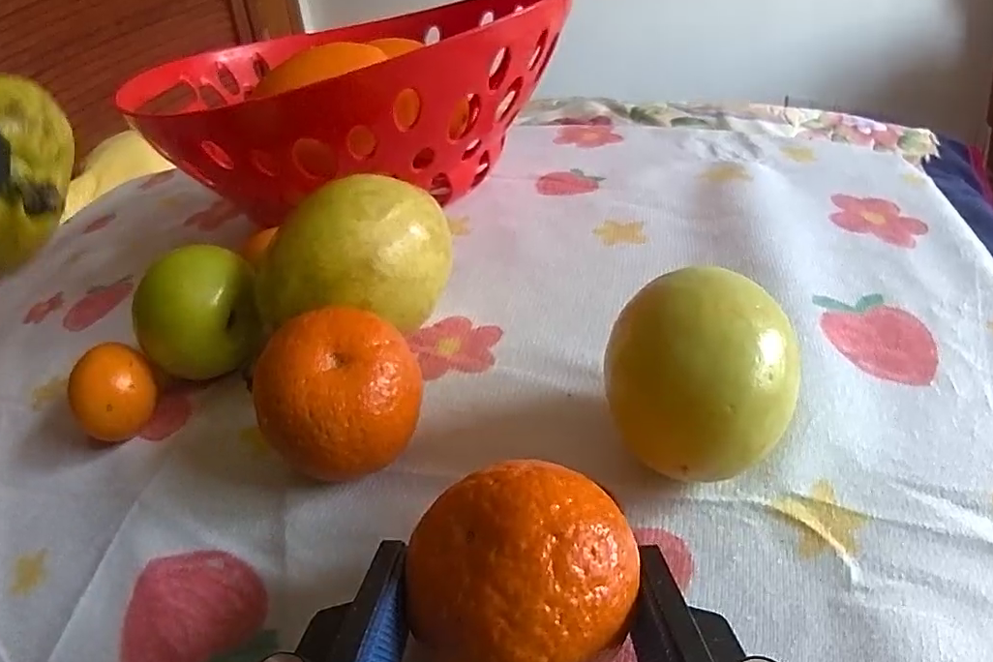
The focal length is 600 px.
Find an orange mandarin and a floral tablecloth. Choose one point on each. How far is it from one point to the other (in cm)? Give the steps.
Orange mandarin: at (525, 575), depth ≈ 9.2 cm
Floral tablecloth: at (871, 439), depth ≈ 14.9 cm
Difference in the image plane ≈ 10.1 cm
Depth difference = 14.9 - 9.2 = 5.7 cm
Distance = sqrt(difference in the image plane^2 + depth difference^2) = sqrt(10.1^2 + 5.7^2) = 11.6 cm
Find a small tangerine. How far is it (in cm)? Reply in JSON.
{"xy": [113, 391], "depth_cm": 16.6}
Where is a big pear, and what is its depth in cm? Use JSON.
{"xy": [360, 260], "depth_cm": 16.4}
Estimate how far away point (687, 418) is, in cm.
12.3
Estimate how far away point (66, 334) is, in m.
0.249
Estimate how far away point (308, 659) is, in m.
0.077
